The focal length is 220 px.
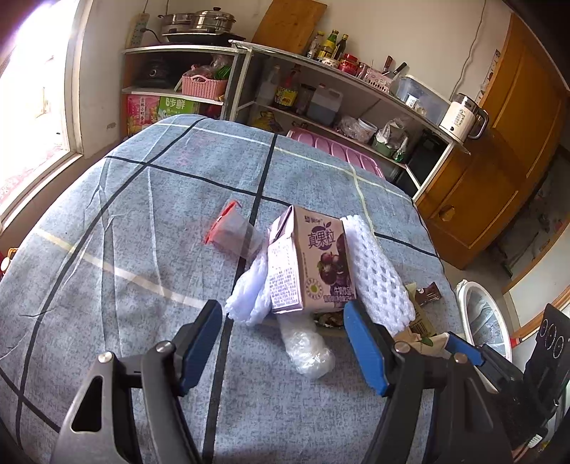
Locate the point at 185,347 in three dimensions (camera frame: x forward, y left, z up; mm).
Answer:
(72, 37, -39)

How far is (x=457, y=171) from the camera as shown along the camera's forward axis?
90.1cm

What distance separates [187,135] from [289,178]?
20.0cm

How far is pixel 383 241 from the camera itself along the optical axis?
11.52 inches

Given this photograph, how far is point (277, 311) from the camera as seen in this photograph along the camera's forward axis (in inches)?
5.68

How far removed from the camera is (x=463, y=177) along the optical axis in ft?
2.97

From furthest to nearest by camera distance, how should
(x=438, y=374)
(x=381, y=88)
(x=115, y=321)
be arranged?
1. (x=381, y=88)
2. (x=115, y=321)
3. (x=438, y=374)

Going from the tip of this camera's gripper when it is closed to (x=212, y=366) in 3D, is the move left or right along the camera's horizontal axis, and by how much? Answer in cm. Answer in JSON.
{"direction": "left", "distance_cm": 4.9}

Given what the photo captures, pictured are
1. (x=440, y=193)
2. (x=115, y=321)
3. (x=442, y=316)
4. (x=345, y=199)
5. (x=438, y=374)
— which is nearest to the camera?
(x=438, y=374)

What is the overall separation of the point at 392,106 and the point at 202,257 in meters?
1.41

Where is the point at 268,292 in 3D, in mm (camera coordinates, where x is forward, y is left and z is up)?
(149, 9, -33)

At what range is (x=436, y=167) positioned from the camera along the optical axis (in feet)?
2.71

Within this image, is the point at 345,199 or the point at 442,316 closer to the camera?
the point at 442,316

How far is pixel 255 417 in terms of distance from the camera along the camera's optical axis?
115mm

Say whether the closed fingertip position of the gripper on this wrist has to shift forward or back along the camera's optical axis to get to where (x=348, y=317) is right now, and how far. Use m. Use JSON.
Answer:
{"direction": "back", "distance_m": 0.023}

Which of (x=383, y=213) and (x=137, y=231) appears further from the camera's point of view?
(x=383, y=213)

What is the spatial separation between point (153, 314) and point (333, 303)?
0.434 ft

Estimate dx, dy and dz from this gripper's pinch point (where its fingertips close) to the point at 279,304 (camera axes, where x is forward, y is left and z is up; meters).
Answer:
(0.011, 0.002, -0.005)

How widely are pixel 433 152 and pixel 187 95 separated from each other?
1.41 metres

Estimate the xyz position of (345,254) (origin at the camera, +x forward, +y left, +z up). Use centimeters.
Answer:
(16.0, -4.8, -0.7)

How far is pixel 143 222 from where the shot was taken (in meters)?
0.19

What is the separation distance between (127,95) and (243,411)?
1.44m

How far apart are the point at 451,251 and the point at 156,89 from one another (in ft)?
7.04

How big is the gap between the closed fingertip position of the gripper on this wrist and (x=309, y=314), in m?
0.04

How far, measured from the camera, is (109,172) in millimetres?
209

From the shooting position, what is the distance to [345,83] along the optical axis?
97.3 cm
